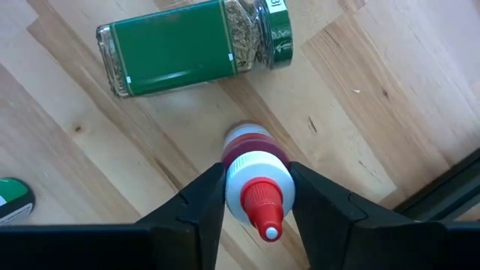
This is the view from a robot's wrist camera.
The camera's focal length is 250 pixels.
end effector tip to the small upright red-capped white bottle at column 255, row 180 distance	0.020 m
